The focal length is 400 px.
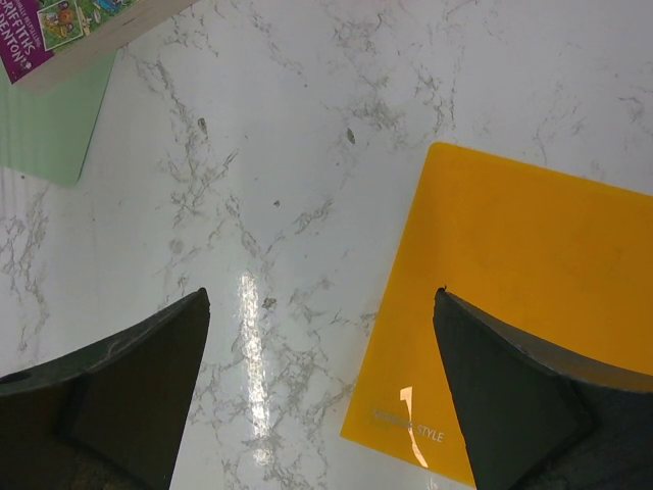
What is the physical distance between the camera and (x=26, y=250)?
36.8 cm

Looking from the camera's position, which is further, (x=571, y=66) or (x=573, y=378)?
(x=571, y=66)

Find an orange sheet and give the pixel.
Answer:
(510,306)

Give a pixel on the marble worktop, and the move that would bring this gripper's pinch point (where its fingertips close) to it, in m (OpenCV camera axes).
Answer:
(305, 154), offset (-0.014, -0.095, 0.176)

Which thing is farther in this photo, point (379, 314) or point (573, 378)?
point (379, 314)

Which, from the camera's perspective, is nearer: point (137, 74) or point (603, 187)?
point (603, 187)

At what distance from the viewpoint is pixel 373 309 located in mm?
315

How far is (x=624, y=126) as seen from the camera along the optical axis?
0.286 m

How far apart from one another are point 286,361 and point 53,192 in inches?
10.42

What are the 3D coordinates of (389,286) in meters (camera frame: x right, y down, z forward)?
(0.050, 0.031, 0.310)

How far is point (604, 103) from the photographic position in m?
0.288

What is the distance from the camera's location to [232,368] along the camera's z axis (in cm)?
33.3

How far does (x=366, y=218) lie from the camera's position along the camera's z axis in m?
0.316

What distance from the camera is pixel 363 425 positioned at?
29.7 cm

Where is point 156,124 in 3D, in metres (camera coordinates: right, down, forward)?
(-0.147, -0.107, 0.348)

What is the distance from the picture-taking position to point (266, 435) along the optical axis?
1.076ft

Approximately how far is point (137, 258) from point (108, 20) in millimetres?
198

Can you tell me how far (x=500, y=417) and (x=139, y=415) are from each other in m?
0.086

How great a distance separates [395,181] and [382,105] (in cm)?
6.1
